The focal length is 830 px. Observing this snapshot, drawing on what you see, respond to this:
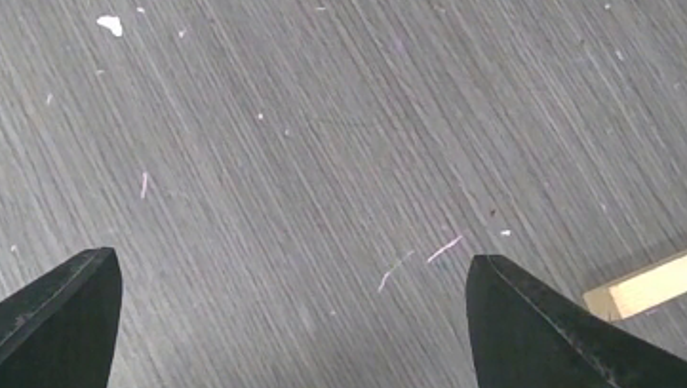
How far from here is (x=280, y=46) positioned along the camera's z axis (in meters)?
0.322

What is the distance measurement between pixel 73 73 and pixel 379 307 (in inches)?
5.72

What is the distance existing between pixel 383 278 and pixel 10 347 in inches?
8.57

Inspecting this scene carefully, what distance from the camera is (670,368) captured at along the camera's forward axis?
93mm

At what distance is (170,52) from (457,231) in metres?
0.130

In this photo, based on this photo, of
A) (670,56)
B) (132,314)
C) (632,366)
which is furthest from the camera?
(670,56)

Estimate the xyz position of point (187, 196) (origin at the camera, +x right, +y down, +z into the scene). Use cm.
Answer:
(-5.8, 0.1, 30.4)

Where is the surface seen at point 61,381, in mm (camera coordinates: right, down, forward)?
(-40, 27, 116)

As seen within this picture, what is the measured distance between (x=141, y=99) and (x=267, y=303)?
90 millimetres

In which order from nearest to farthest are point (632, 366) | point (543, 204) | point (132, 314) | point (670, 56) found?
point (632, 366) → point (132, 314) → point (543, 204) → point (670, 56)

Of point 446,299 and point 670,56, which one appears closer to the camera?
point 446,299

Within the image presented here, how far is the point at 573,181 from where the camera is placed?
32.7cm

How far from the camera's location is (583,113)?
1.095 ft

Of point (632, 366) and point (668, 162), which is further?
point (668, 162)

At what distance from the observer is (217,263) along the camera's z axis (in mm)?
300

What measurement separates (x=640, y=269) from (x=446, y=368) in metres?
0.081

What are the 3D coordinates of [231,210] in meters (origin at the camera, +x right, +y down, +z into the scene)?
(-0.042, 0.006, 0.305)

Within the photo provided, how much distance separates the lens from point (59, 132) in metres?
0.302

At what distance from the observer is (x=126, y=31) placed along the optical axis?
31.4 centimetres

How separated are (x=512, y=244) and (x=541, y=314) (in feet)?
0.692

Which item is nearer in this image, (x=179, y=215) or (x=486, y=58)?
(x=179, y=215)

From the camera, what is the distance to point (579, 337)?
10.2 cm

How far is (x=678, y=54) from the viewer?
34.6 centimetres
